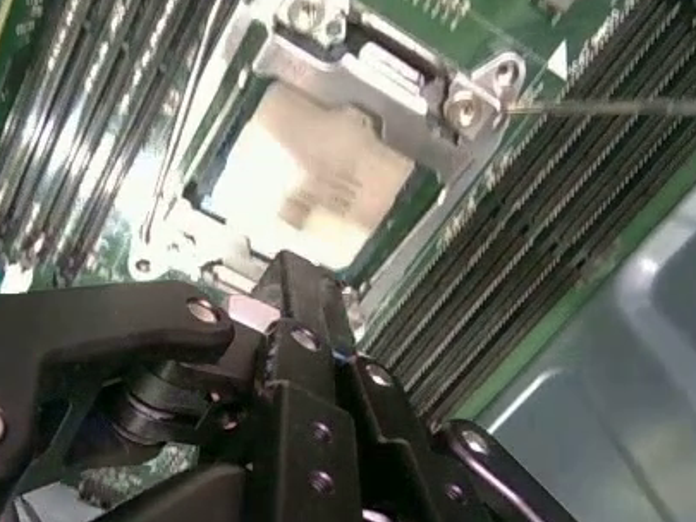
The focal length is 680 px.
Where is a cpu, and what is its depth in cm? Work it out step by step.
Location: (308, 181)
Opposite edges: (266, 251), (355, 110)
Apparent size = √((355 − 266)² + (251 − 110)²) = 167 px
Actual size ≈ 4.4 cm
Depth = focal length × actual size ÷ apparent size = 680 × 4.4 ÷ 167 = 17.9 cm
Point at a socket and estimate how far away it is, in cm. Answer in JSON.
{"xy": [296, 30], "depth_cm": 16.5}
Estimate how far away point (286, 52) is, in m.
0.16
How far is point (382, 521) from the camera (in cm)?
9.5
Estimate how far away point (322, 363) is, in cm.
11.8
